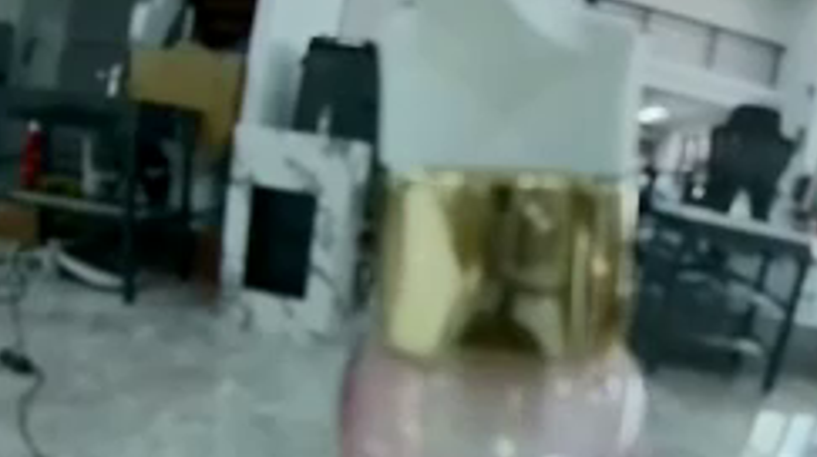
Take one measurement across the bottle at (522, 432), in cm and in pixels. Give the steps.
Real span ≈ 4.2 cm
Endpoints: (345, 414), (636, 445)
Apparent span = √((636 - 345)² + (445 - 414)²) = 293 px
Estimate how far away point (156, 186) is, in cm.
259.4
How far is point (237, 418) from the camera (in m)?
1.30
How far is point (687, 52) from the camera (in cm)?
746.9
